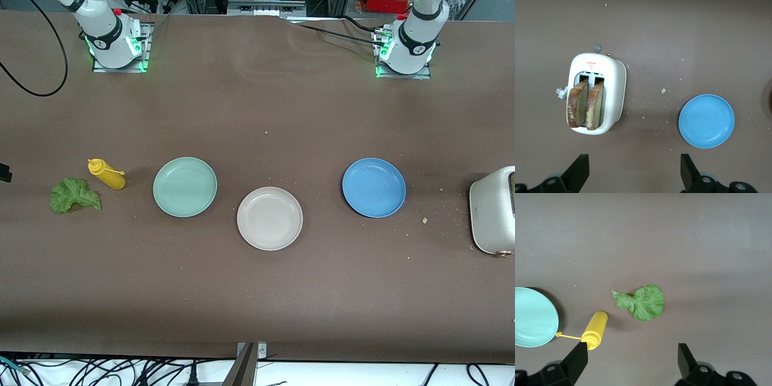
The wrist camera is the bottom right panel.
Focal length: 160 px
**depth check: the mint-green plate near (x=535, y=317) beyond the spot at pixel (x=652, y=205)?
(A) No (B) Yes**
B

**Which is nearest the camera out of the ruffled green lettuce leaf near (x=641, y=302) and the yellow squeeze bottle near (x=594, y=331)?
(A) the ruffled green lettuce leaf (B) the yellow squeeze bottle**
B

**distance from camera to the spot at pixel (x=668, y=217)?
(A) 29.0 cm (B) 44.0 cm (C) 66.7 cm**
B

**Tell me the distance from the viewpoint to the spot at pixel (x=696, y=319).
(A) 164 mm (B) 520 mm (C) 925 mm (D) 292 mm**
B

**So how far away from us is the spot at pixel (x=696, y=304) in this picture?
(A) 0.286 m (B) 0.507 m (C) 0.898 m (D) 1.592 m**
B

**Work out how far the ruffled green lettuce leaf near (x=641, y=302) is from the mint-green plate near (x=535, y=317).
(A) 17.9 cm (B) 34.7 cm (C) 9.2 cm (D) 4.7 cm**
B

